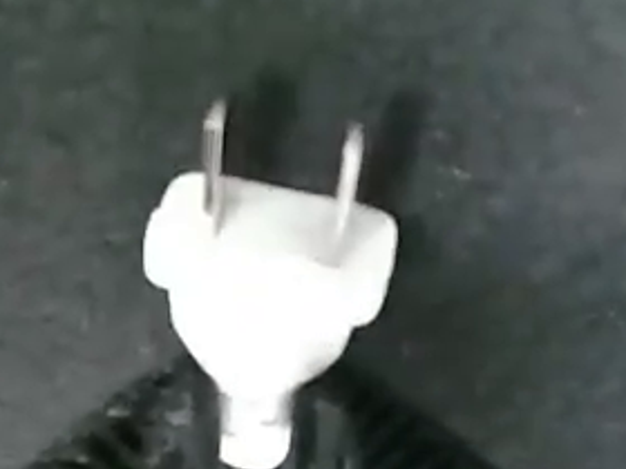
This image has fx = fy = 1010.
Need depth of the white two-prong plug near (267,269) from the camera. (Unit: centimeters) The white two-prong plug near (267,269) is at a depth of 10.2 centimeters.
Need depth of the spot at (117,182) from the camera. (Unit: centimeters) The spot at (117,182) is at a depth of 10.9 centimeters.
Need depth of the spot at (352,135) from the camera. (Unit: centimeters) The spot at (352,135) is at a depth of 9.9 centimeters.
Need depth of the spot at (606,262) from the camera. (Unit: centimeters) The spot at (606,262) is at a depth of 10.9 centimeters.
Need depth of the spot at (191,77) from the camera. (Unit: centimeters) The spot at (191,77) is at a depth of 10.1 centimeters.
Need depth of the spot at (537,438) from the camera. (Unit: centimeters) The spot at (537,438) is at a depth of 12.5 centimeters.
